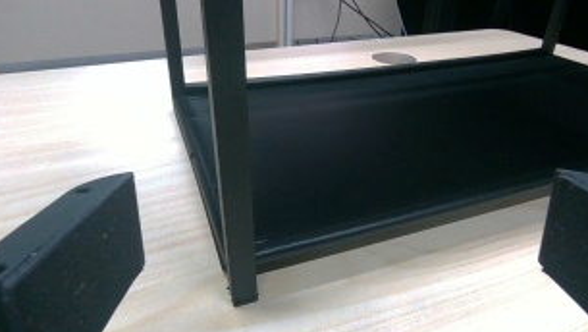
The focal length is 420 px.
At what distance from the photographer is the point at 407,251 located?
0.209 meters

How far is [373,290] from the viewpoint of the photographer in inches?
7.37

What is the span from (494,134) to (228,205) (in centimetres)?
22.7

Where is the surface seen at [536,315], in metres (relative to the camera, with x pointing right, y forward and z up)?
(0.103, 0.175, -0.063)

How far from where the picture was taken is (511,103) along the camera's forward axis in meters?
0.352

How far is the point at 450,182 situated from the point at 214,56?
16.9cm

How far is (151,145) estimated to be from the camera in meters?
0.311

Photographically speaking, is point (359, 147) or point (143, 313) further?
point (359, 147)

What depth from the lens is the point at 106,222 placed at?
0.082m

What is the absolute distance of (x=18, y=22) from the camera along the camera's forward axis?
4.148ft

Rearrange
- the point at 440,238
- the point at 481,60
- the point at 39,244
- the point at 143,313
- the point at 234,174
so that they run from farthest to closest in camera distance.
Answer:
the point at 481,60 → the point at 440,238 → the point at 143,313 → the point at 234,174 → the point at 39,244

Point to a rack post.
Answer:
[226, 103]

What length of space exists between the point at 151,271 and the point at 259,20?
57.85 inches

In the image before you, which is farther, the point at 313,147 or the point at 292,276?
the point at 313,147

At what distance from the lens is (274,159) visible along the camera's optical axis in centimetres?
26.1

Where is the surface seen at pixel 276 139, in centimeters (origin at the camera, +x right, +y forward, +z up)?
(-1.2, 28.4, 1.8)

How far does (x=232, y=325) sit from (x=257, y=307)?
0.013 meters

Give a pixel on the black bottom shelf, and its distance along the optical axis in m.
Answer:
(436,143), 0.285 m

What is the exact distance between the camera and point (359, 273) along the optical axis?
197mm
